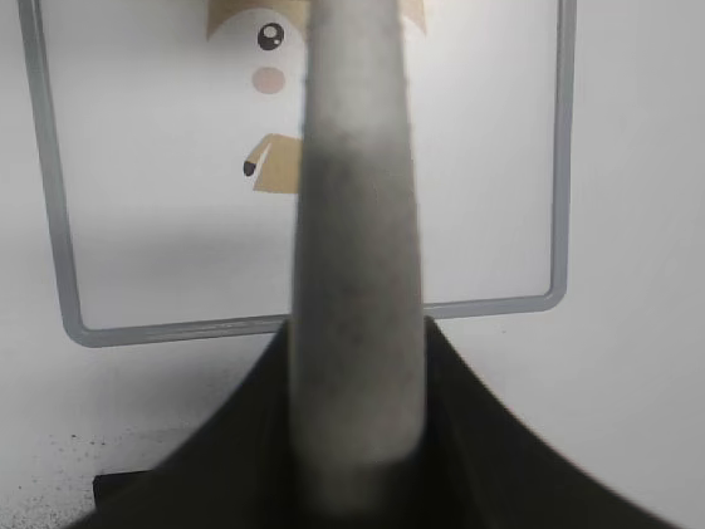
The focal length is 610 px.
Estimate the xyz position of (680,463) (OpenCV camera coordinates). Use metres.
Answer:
(0.166, 0.100, 0.315)

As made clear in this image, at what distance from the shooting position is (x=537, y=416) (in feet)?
0.997

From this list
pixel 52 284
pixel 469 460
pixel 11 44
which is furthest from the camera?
pixel 52 284

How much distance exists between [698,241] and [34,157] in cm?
29.4

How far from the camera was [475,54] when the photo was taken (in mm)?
255

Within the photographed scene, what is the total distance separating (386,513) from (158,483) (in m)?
0.027

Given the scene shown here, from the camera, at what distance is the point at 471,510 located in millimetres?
64

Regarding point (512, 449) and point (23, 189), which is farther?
point (23, 189)

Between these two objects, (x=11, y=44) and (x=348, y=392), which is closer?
(x=348, y=392)

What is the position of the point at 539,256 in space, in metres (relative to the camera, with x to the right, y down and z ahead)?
(0.085, -0.003, 0.279)

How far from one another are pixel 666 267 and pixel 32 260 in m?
0.283

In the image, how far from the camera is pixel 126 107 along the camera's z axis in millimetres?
249

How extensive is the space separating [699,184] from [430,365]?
23.9cm

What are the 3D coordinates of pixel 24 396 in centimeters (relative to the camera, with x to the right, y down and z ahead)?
(-14.4, 5.8, 27.9)

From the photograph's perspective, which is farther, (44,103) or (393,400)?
(44,103)

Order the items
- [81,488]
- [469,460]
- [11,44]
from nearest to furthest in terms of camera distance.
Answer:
[469,460] → [11,44] → [81,488]

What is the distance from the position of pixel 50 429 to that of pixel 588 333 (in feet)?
0.822

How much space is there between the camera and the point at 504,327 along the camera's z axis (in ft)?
0.954

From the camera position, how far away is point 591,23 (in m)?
0.257

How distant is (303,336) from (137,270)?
204 millimetres

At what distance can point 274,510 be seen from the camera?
0.226ft

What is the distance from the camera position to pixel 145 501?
0.066 metres

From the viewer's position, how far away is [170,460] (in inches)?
2.98
